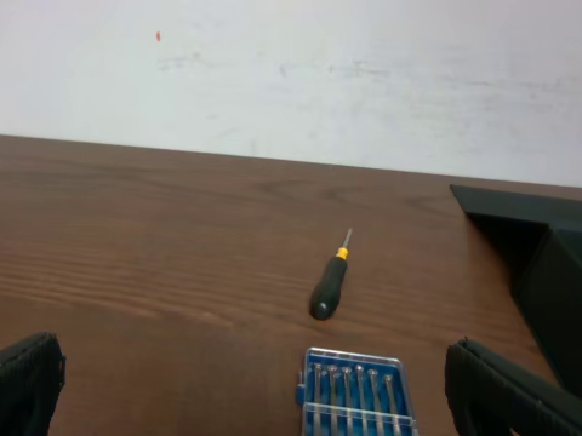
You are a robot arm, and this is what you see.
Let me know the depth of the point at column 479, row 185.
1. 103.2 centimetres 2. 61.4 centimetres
2
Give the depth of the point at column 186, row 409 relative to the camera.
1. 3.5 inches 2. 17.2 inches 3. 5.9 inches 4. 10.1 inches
4
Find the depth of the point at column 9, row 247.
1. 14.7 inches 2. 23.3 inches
1
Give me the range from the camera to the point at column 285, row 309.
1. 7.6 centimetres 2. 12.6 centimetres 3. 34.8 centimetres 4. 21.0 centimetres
3
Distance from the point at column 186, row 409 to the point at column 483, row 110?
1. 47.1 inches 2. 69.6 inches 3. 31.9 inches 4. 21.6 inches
4
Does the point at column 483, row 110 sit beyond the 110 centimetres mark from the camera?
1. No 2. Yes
1
